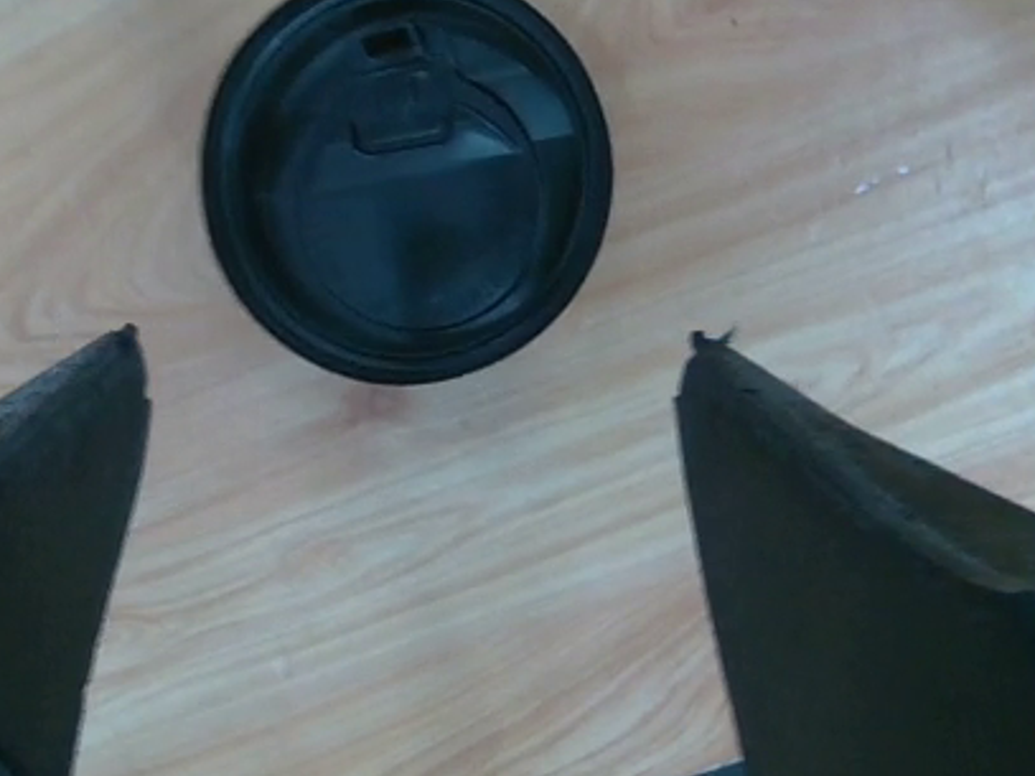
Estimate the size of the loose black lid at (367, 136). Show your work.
Physical span ≈ 9.3 cm
Opposite edges: (256, 25), (553, 322)
Span in the image = √((553 - 256)² + (322 - 25)²) = 420 px
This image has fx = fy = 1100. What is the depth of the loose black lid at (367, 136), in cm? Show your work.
Distance from the camera = focal length × physical span / span in the image = 1100 × 9.3 / 420 = 24.4 cm
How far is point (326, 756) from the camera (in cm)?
28.4
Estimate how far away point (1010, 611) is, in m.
0.068
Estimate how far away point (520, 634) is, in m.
0.273
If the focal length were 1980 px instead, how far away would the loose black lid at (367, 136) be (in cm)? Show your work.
Distance from the camera = focal length × physical span / span in the image = 1980 × 9.3 / 420 = 43.8 cm
